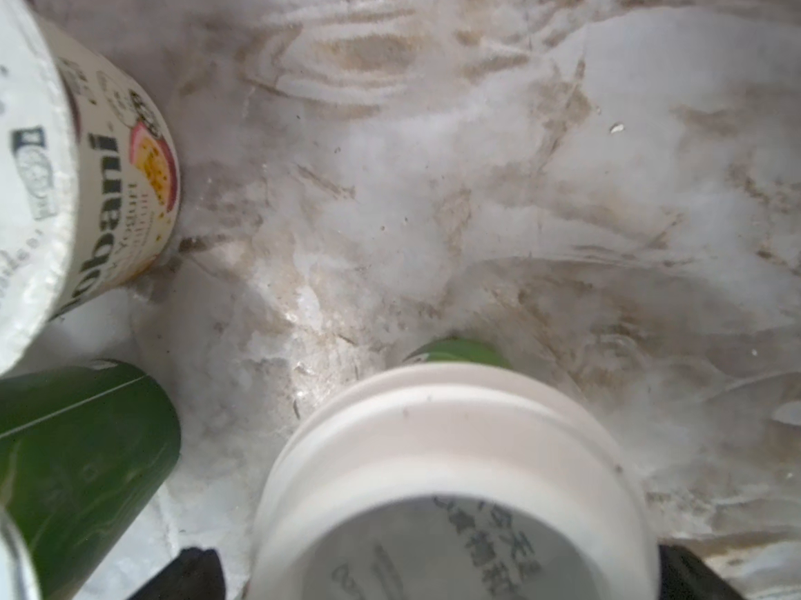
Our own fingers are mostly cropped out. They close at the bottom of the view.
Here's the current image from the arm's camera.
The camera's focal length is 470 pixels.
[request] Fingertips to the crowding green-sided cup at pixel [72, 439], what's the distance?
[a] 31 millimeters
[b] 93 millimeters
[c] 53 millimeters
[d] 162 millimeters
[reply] b
